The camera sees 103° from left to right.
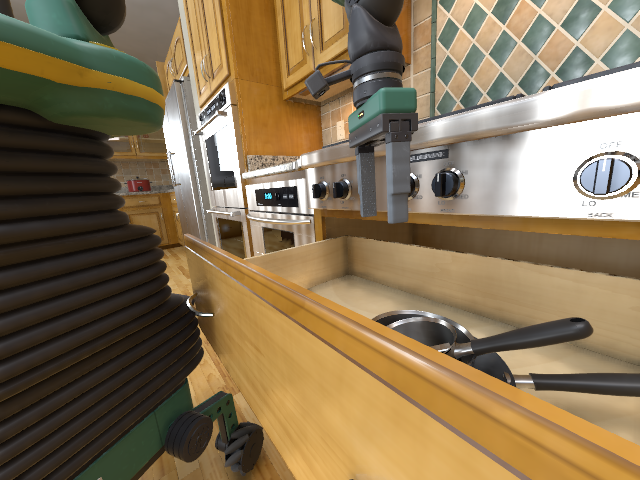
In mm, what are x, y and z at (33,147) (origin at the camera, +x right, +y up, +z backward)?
(-416, 134, -368)

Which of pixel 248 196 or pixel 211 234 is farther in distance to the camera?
pixel 211 234

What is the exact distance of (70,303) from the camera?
16.54 inches

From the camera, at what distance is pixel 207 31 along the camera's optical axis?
5.175 feet

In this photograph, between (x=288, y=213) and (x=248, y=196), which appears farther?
(x=248, y=196)

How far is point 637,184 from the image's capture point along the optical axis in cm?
33.2

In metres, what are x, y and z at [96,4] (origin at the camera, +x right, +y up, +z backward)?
(-0.330, 0.348, -0.375)

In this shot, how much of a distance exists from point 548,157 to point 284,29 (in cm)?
159.9

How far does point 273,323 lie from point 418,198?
0.45m

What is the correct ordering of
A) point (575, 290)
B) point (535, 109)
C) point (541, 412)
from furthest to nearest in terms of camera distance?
point (575, 290) > point (535, 109) > point (541, 412)

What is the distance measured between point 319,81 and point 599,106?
370 millimetres

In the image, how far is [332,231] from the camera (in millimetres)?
1029

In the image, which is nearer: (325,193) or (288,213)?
(325,193)

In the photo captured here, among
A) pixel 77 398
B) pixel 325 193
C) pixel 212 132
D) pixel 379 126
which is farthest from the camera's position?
pixel 212 132

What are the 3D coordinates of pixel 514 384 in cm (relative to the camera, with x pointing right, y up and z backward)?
(28.7, -21.3, -37.4)

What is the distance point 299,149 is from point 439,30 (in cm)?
95.5

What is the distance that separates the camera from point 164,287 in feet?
2.02

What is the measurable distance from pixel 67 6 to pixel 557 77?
1267 mm

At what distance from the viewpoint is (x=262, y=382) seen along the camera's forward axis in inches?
13.95

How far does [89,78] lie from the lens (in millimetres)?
339

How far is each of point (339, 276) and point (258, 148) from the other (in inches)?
39.36

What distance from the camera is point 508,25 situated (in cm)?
92.2

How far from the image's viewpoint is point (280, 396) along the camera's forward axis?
309 millimetres
